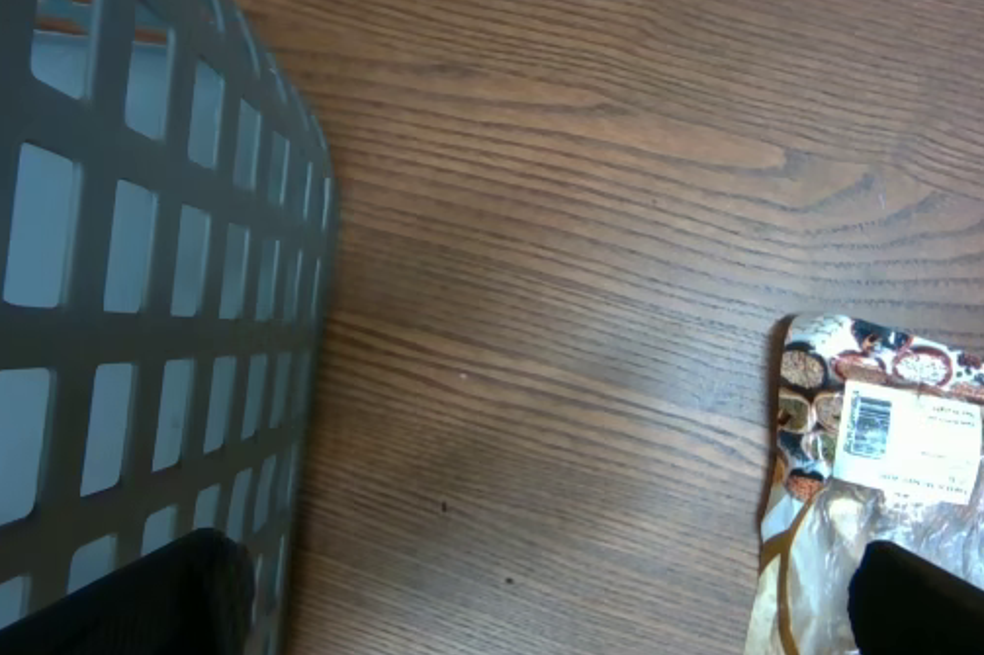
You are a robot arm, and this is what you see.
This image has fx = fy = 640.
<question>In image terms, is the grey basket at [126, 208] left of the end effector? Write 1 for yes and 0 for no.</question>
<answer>1</answer>
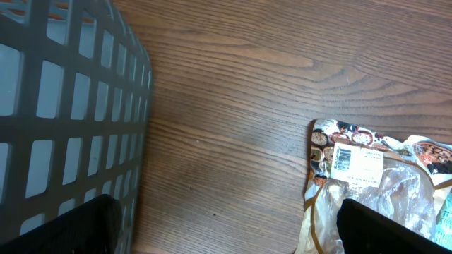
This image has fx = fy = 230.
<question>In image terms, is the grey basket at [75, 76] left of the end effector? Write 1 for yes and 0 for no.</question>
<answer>1</answer>
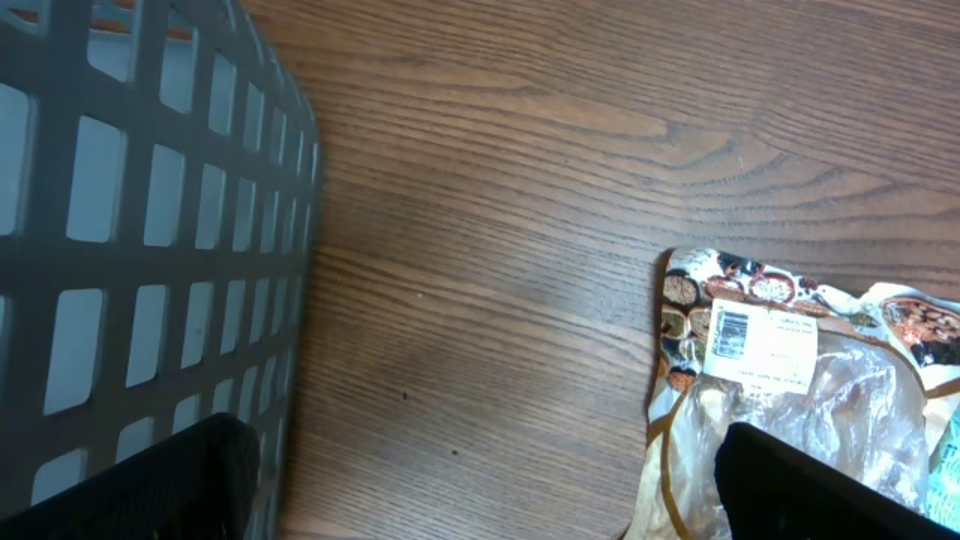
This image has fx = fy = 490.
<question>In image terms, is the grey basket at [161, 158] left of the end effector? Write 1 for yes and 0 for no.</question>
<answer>1</answer>
